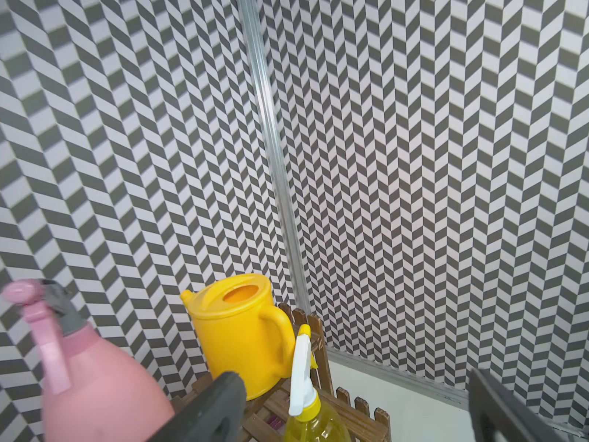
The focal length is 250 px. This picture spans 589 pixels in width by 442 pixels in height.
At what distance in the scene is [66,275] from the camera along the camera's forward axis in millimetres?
401

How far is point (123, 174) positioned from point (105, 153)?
1.38 inches

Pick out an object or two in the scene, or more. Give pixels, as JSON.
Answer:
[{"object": "yellow spray bottle", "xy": [313, 421]}]

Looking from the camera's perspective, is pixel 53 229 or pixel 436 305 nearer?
pixel 53 229

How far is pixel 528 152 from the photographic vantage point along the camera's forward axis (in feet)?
1.190

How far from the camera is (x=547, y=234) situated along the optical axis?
0.375 metres

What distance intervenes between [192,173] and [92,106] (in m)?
0.165

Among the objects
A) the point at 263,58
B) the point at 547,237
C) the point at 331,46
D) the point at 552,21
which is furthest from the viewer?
the point at 263,58

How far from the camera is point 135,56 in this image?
0.456 meters

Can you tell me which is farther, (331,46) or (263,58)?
(263,58)

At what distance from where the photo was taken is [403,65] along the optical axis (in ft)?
1.473

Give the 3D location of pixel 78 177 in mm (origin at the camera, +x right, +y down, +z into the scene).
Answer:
(-308, -58, 410)

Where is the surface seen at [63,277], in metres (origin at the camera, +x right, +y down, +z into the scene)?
(-0.322, 0.076, 0.400)

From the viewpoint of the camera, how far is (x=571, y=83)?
0.311m

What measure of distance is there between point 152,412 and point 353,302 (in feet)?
1.851

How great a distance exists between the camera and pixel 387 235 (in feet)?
1.868

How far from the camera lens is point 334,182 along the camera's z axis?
0.624 metres

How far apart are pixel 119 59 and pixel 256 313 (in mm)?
438
